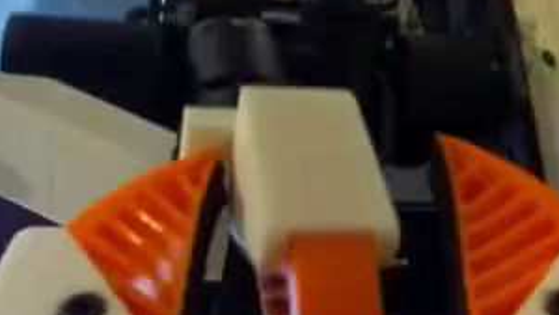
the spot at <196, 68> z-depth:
29.5 cm.
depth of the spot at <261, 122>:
17.0 cm.
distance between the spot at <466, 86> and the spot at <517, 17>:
5.7 cm.
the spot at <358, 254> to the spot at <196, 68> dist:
17.0 cm.
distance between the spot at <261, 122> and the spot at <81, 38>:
15.9 cm.
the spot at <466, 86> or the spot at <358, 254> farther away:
The spot at <466, 86>.
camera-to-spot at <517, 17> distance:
40.2 cm.
